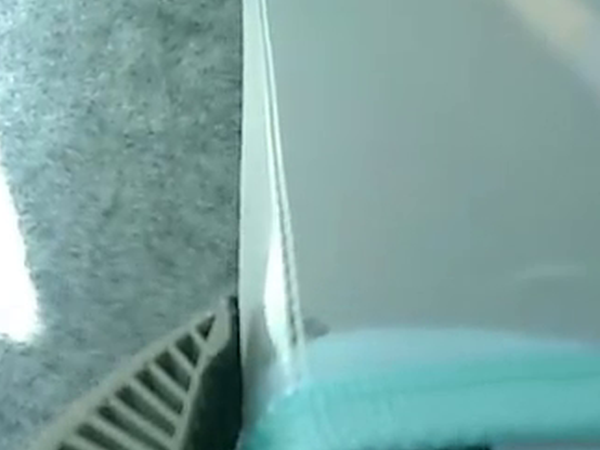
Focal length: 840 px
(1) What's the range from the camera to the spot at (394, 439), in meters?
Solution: about 0.083 m
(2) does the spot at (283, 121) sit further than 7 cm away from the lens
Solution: yes
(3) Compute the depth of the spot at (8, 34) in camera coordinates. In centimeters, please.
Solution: about 23.9 cm
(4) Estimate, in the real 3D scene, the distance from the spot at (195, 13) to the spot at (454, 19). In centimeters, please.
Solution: about 8.6 cm
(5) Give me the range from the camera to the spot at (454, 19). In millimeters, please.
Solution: about 180 mm
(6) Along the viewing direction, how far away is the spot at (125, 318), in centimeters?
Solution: about 21.8 cm
